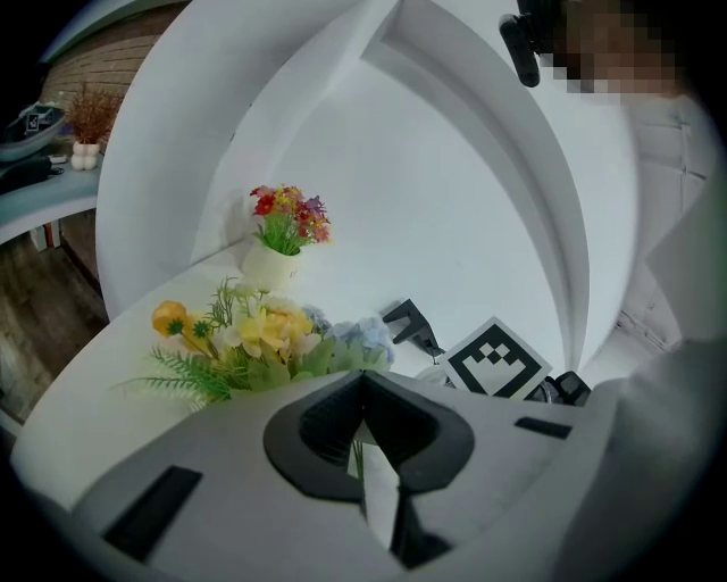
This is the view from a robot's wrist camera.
Of the surface at (378, 183) and the surface at (416, 413), the more distant from the viewpoint is the surface at (378, 183).
In camera coordinates, the surface at (218, 188) has a depth of 202 mm.
The surface at (359, 356) lies at roughly 207 mm from the camera.
The estimated depth of the surface at (217, 344) from the camera is 118 mm.
The surface at (337, 319) appears at a camera distance of 380 mm.
In this image, the depth of the surface at (250, 384) is roughly 108 mm.
